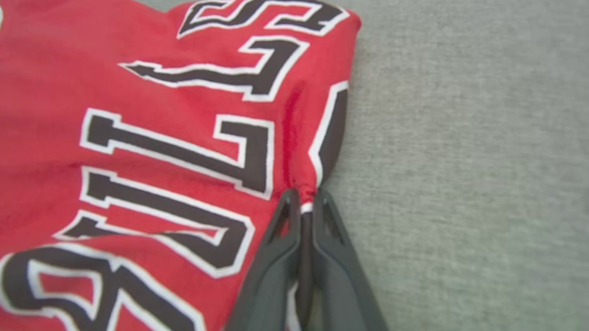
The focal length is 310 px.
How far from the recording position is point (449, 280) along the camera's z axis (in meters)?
0.079

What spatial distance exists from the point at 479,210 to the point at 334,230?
0.149 feet

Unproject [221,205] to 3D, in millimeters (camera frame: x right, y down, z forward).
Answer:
(-22, 12, 93)

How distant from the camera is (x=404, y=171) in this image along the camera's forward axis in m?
0.098

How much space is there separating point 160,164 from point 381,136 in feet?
0.241

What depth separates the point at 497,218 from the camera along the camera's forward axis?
8.6cm

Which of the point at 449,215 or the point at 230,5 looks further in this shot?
the point at 230,5

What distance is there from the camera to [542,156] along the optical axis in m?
0.094

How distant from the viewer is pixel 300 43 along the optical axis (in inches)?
4.18

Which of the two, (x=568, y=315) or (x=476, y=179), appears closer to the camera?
(x=568, y=315)

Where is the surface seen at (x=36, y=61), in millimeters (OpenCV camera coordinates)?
(-95, -38, 115)

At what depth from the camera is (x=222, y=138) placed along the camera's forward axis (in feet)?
0.315

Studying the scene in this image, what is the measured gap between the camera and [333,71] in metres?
0.103

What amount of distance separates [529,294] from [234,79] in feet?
0.349

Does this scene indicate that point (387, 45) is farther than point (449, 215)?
Yes

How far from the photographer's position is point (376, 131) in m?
0.108

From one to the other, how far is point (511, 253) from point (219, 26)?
0.123 metres
